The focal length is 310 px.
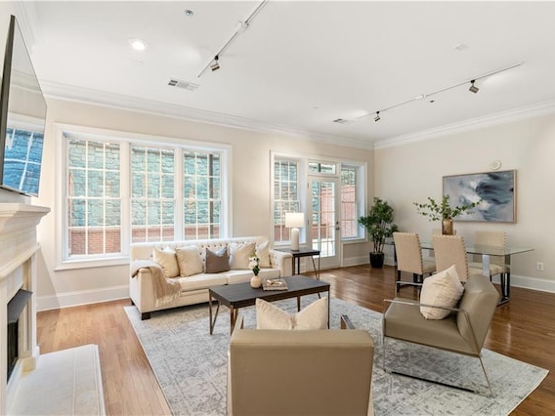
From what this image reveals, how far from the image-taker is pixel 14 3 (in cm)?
215

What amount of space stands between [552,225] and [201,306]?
17.4 feet

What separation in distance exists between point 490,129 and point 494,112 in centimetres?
32

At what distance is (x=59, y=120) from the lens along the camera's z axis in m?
4.03

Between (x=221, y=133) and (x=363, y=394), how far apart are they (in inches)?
185

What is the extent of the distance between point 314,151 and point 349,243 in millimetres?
2230

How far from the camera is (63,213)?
4.12 m

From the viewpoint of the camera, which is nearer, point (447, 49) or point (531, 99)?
point (447, 49)

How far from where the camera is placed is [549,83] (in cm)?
399

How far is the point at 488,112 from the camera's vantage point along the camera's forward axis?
204 inches

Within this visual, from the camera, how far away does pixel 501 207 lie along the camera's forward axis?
206 inches

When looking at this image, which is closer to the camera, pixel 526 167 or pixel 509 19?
pixel 509 19

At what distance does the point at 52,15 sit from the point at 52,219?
96.8 inches

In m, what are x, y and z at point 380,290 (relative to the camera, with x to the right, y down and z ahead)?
(1.61, 1.29, 4.89)

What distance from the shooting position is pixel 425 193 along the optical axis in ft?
21.1

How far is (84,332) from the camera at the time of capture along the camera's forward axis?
3252mm

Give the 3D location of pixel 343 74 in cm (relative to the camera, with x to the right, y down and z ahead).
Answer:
(79, -160, 374)

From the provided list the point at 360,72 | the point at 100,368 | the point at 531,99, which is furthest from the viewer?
the point at 531,99

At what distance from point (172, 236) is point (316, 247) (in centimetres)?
301

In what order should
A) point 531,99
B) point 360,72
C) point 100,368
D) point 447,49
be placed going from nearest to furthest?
point 100,368
point 447,49
point 360,72
point 531,99

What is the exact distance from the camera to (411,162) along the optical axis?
6652 millimetres

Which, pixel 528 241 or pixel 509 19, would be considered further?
pixel 528 241

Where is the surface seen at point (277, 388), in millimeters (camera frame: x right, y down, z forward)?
(-2, 787, 1363)
